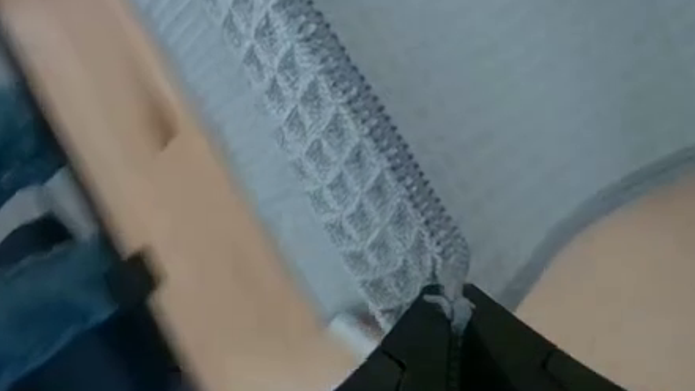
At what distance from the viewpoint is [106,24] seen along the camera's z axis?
0.889 ft

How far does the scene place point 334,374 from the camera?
0.834 feet

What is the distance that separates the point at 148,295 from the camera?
319 millimetres

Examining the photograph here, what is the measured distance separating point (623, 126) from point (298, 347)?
0.609 ft

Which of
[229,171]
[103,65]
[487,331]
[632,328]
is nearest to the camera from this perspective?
[487,331]

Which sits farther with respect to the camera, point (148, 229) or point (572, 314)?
point (148, 229)

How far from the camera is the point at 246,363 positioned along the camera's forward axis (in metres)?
0.288

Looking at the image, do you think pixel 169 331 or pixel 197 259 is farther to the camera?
pixel 169 331

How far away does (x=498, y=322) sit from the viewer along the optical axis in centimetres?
8.2

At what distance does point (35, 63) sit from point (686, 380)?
0.359 m

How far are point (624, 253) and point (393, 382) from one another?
0.134 meters

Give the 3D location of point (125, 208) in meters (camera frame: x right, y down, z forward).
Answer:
(-0.127, 0.008, 0.307)

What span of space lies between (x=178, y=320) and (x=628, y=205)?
255 mm

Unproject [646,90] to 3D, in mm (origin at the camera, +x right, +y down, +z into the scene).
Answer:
(89, -31, 145)

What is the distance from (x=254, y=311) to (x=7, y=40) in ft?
0.717

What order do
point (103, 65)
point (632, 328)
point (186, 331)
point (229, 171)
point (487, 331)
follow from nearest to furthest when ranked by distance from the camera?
point (487, 331) → point (632, 328) → point (229, 171) → point (103, 65) → point (186, 331)

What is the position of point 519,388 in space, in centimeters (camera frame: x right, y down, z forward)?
(2.1, 2.4, 6.0)

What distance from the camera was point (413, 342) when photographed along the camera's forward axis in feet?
0.247

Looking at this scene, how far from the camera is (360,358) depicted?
0.793 ft

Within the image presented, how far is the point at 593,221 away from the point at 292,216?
13.0cm

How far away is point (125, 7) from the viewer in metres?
0.260

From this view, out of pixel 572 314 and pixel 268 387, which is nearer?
pixel 572 314

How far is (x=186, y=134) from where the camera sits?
262mm
